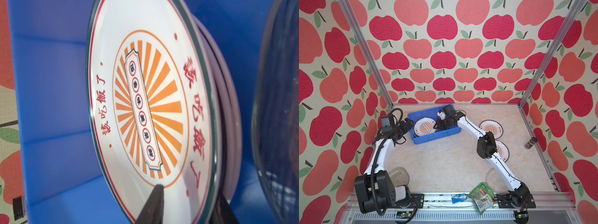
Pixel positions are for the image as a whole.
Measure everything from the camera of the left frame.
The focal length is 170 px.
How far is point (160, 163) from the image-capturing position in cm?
13.2

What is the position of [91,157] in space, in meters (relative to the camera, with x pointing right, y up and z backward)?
(-0.068, -0.051, -0.238)

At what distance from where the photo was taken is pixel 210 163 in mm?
77

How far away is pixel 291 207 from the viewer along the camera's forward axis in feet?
0.210

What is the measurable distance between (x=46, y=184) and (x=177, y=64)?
197mm

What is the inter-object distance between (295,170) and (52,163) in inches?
8.82

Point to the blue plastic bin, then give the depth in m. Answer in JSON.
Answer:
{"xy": [55, 107], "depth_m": 0.208}

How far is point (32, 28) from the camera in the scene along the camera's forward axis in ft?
0.600

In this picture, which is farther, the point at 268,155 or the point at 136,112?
the point at 136,112

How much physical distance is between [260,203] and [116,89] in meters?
0.144

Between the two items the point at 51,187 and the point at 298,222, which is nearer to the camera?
the point at 298,222

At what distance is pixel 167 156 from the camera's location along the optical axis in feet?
0.402

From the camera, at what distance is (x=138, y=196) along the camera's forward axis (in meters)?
0.165

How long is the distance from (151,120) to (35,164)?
0.143m

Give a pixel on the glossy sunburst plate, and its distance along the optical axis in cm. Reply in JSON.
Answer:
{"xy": [149, 107], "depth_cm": 13.4}

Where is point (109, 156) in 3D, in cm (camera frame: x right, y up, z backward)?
(-3.8, -4.3, -19.9)

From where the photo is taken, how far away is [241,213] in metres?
0.109

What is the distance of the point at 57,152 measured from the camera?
21.8cm

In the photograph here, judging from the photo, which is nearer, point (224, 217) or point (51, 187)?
point (224, 217)
